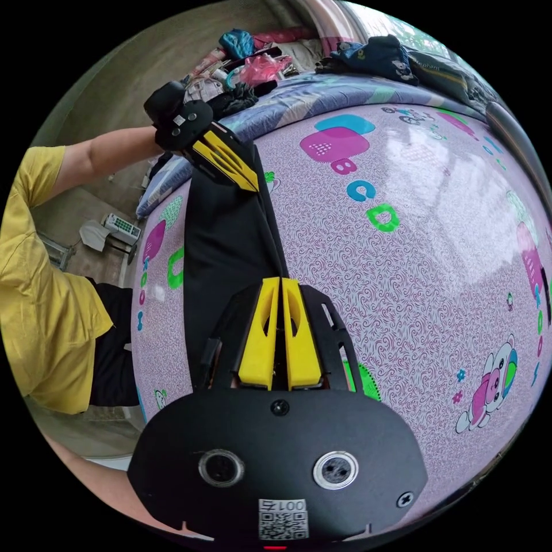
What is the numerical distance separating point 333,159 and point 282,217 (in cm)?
15.8

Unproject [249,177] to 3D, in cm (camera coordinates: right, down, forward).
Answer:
(-4.5, -16.4, 22.4)

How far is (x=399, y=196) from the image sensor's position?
0.576ft

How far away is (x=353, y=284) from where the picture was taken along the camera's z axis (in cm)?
17.3

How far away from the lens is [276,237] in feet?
0.737

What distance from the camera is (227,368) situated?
62 millimetres

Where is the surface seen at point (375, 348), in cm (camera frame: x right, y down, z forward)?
(10.3, 7.0, 14.6)

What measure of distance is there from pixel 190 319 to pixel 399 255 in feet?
1.039

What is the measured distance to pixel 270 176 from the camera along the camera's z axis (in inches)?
11.14

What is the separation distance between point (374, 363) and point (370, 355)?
0.011 meters

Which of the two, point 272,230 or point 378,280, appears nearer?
point 378,280

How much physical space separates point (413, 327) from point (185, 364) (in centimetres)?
33.2

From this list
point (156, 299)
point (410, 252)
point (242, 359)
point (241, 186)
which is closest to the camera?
point (242, 359)

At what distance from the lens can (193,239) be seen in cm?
27.5

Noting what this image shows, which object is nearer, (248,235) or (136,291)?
(248,235)

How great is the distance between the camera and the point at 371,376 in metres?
0.138

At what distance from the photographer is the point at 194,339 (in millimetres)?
229

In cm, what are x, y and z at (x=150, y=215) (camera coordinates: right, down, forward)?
(-50.0, -25.8, 48.6)

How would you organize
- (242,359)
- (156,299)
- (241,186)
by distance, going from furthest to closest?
1. (156,299)
2. (241,186)
3. (242,359)

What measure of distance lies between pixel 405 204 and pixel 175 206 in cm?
55.7

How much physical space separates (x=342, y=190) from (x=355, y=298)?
0.164 m

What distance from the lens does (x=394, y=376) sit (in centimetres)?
12.8

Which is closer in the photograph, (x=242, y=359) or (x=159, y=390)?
(x=242, y=359)
